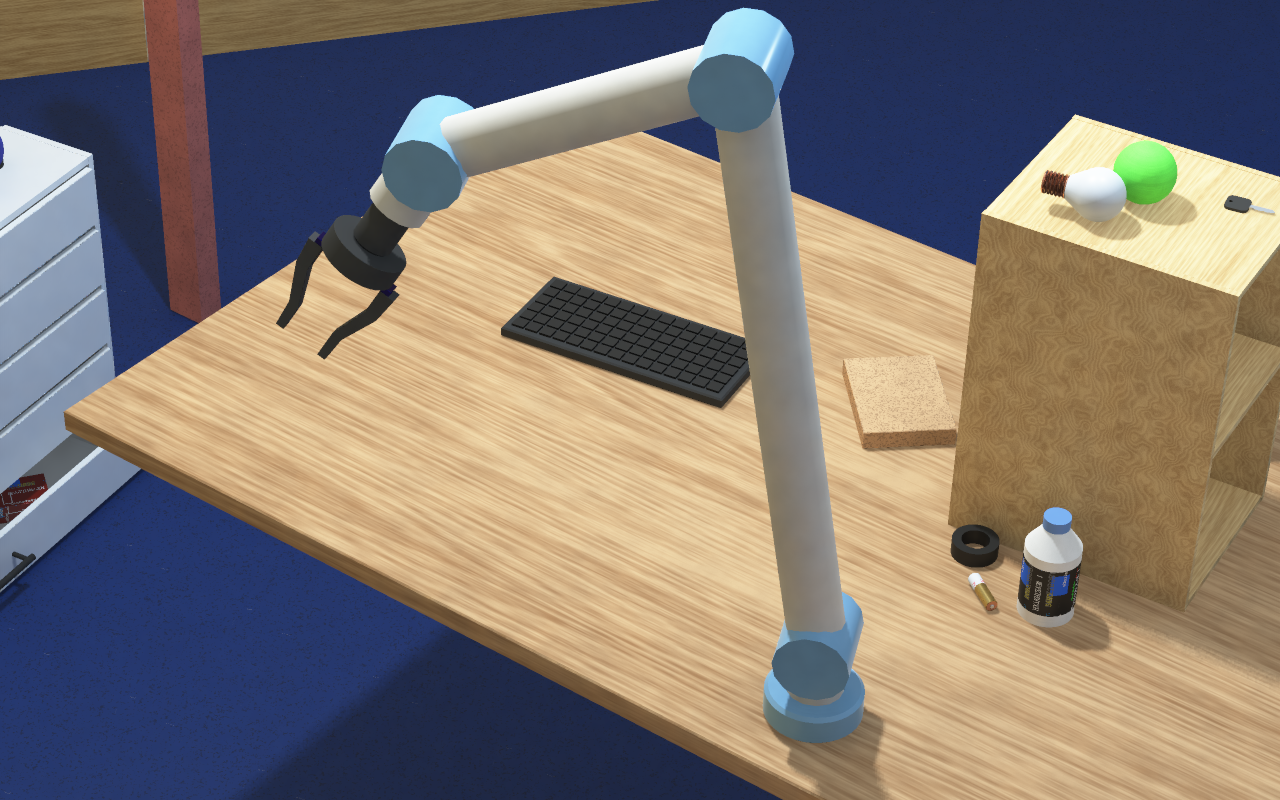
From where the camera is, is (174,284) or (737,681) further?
(174,284)

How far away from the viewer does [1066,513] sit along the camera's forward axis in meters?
3.128

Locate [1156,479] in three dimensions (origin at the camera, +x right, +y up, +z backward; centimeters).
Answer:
(54.8, -8.4, -312.6)

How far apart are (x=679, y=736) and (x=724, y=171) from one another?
0.667 metres

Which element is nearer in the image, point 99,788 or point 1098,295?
point 1098,295

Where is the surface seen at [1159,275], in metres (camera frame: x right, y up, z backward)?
(0.528, 0.126, -2.991)

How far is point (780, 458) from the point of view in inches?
111.76

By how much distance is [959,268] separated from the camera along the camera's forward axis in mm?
3734

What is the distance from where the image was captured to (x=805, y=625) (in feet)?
9.689

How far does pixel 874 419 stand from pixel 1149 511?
401mm

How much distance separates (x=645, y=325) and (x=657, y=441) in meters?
0.212

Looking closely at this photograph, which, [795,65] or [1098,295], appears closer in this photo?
[1098,295]

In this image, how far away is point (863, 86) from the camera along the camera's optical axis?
584.4 cm

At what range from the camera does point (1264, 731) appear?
120.05 inches

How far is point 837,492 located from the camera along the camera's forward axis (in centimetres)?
335.6

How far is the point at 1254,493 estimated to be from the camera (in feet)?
11.021

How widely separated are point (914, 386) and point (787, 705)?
0.602 metres
